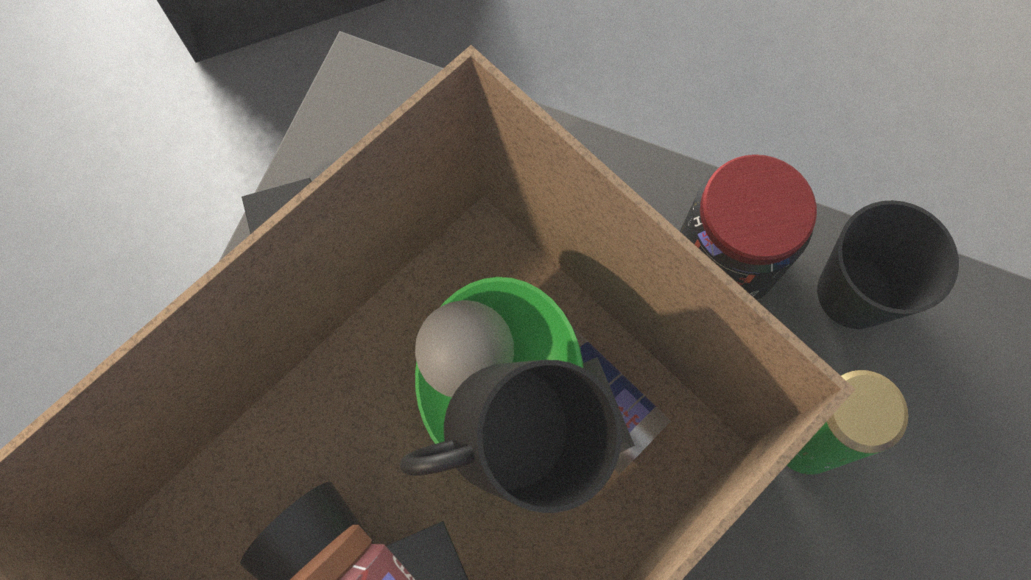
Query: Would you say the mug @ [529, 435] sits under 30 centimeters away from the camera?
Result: No.
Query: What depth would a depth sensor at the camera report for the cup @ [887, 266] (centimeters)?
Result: 74.3 centimeters.
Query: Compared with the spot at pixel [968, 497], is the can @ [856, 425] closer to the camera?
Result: Yes.
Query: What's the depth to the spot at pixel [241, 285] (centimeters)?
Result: 56.0 centimeters.
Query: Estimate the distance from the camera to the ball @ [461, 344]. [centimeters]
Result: 61.9 centimeters.
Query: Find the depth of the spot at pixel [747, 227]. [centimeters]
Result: 64.9 centimeters.
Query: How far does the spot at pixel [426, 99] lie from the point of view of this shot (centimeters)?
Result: 56.6 centimeters.
